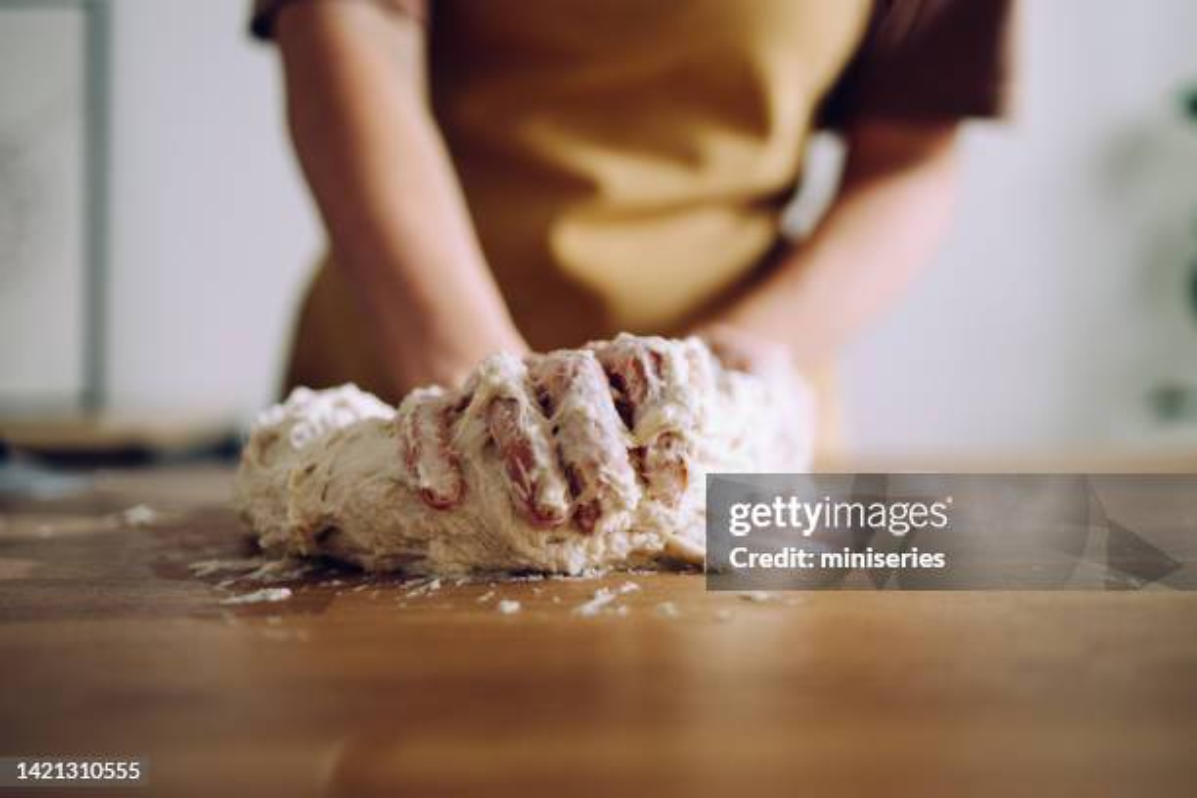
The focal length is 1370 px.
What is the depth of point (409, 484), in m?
0.404
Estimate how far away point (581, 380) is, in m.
0.386
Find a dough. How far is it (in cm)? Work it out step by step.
Position in the image: (517, 464)
Opposite edges: (235, 499), (810, 425)
Size in the image = sqrt((810 - 235)^2 + (499 - 425)^2) = 580 px
Actual size ≈ 17.0 cm
Distance = focal length * actual size / size in the image = 1370 * 17.0 / 580 = 40.2 cm
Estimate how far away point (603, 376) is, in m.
0.392
